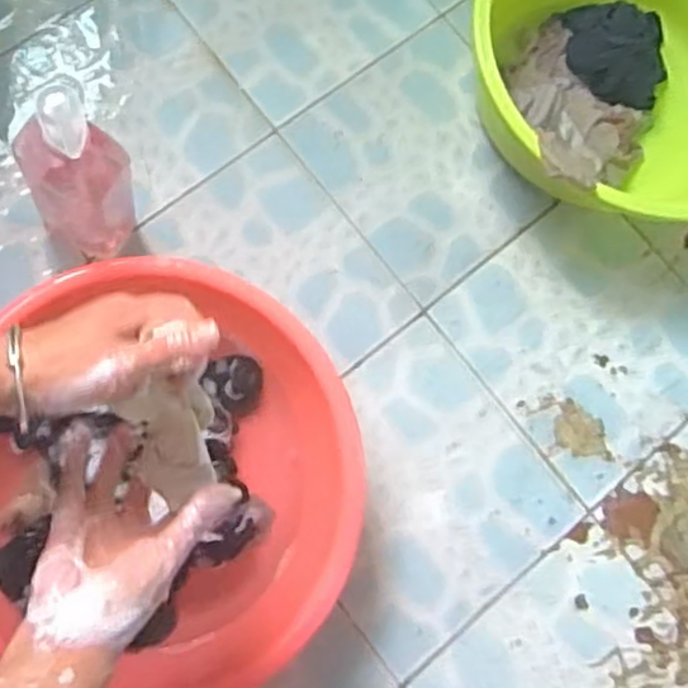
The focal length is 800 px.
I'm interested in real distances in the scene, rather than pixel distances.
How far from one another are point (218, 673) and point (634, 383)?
504mm

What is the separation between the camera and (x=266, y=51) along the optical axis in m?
0.868

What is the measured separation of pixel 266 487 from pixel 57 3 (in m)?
0.565

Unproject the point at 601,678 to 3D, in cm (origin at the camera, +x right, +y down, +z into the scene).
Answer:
(22.5, 29.8, 84.8)

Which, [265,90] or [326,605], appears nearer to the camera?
[326,605]

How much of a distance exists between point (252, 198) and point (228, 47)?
0.179m

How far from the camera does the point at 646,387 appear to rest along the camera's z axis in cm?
90.1

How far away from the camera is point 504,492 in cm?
85.3

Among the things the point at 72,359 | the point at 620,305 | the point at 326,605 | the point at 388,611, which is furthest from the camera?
the point at 620,305

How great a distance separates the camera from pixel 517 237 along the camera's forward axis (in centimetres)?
89.9

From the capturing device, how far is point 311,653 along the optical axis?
2.572 ft

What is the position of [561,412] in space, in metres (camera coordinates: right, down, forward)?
(0.211, 0.061, 0.880)

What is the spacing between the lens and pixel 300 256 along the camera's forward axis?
33.31 inches

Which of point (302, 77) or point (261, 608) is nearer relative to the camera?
point (261, 608)

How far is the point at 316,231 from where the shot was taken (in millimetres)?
853

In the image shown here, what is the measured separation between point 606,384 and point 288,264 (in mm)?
343

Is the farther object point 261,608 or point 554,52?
point 554,52

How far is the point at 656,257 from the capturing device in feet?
3.050

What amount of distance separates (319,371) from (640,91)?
0.492 m

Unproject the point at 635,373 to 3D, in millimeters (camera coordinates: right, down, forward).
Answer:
(288, 21, 901)

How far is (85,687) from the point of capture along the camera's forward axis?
1.400 ft

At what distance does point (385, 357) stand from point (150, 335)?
17.24 inches

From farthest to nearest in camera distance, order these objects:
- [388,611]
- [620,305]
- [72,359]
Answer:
[620,305]
[388,611]
[72,359]
